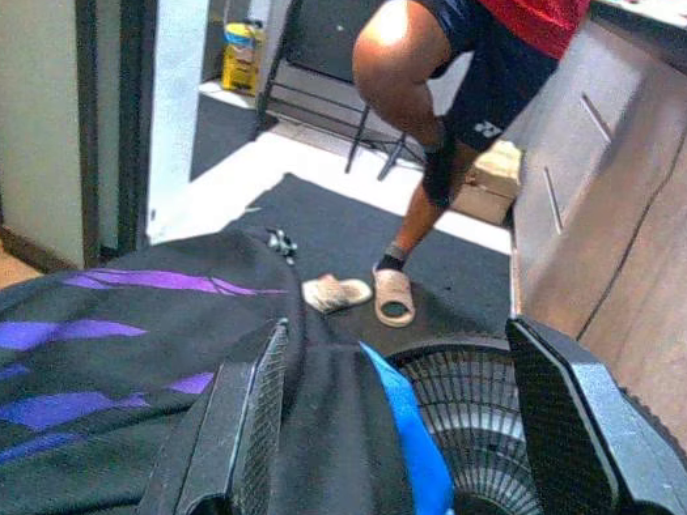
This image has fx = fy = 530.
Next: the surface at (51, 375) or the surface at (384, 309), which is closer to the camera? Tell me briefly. the surface at (51, 375)
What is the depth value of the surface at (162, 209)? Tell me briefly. Around 128.9 centimetres.
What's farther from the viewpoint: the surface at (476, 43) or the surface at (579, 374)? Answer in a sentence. The surface at (476, 43) is further away.
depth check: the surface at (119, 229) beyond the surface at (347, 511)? Yes.
